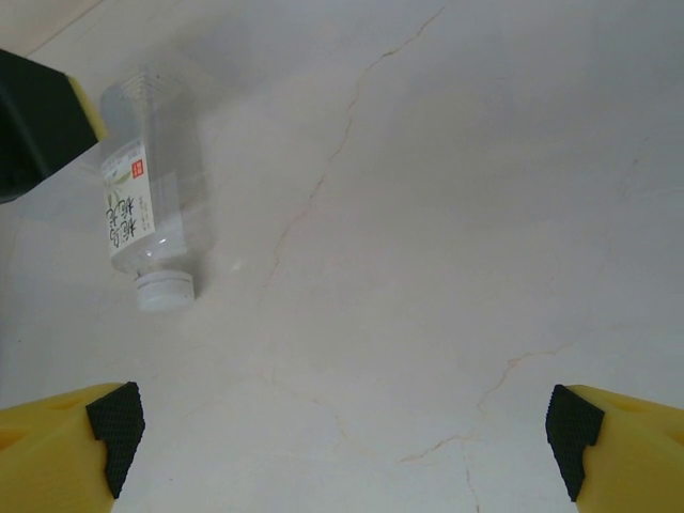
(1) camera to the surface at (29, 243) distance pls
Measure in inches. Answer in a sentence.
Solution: The surface at (29, 243) lies at roughly 18.1 inches from the camera.
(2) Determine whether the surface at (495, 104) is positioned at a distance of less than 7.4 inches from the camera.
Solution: no
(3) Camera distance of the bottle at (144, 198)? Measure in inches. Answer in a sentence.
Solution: In camera coordinates, the bottle at (144, 198) has a depth of 11.8 inches.
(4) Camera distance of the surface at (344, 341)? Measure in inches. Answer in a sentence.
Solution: The camera is separated from the surface at (344, 341) by 10.3 inches.
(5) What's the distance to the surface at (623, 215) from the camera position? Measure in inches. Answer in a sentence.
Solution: The camera is separated from the surface at (623, 215) by 8.0 inches.
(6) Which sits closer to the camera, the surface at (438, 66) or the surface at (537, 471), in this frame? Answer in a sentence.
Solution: Comparing how far the surface at (438, 66) and the surface at (537, 471) are from the camera, the nearer is the surface at (537, 471).
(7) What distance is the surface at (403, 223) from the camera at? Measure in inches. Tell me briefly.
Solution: The surface at (403, 223) sits 10.1 inches from the camera.
